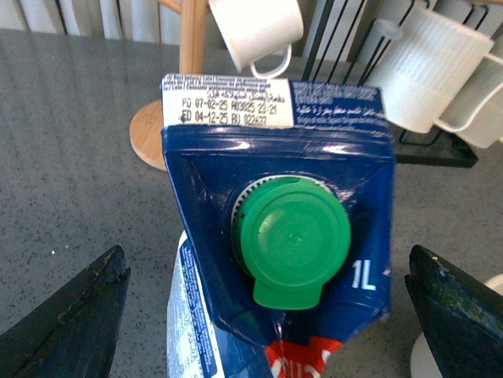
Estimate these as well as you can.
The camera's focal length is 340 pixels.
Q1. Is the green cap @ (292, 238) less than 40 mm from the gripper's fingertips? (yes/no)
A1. Yes.

